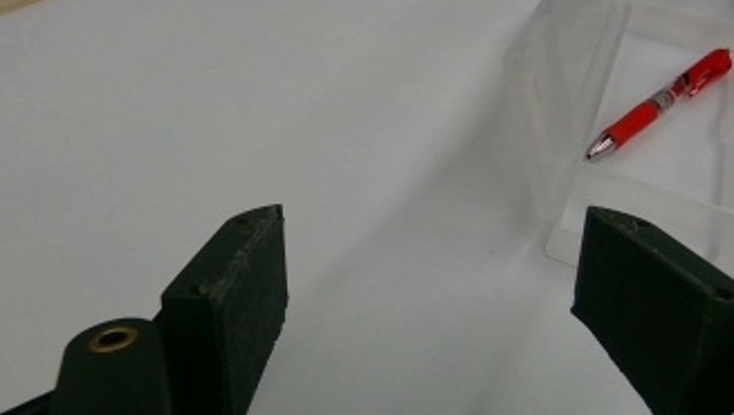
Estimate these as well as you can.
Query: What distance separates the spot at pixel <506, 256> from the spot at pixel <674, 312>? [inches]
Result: 5.1 in
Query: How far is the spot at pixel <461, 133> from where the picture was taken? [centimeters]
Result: 25.2 cm from the camera.
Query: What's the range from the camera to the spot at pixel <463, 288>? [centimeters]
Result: Maybe 19.2 cm.
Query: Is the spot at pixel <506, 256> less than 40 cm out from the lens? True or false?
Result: true
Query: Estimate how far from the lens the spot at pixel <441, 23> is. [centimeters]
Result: I'd estimate 32.8 cm.
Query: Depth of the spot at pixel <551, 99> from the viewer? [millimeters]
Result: It's roughly 185 mm from the lens.
